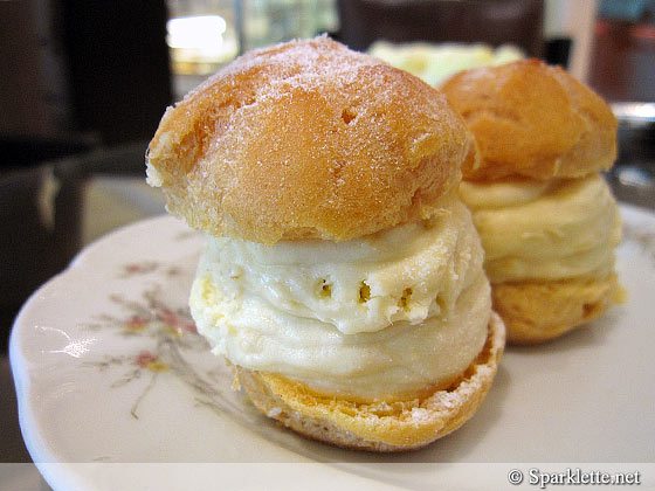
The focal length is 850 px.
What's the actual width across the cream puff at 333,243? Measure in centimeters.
5.4 centimeters.

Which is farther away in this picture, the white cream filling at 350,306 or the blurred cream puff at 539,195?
The blurred cream puff.

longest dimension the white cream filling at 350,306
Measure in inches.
2.0 inches.

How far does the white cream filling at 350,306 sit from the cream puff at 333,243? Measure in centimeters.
1.1 centimeters.

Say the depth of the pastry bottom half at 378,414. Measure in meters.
0.146 meters.

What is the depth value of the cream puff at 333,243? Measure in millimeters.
144 millimeters.

